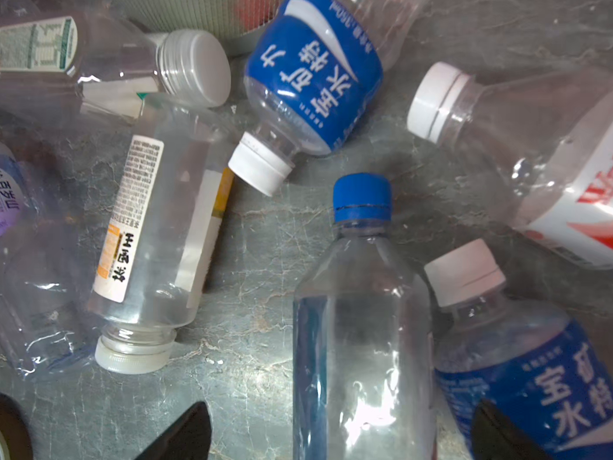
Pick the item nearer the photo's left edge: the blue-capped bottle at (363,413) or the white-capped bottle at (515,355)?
the blue-capped bottle
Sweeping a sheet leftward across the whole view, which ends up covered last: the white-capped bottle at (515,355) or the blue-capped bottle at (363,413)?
the blue-capped bottle
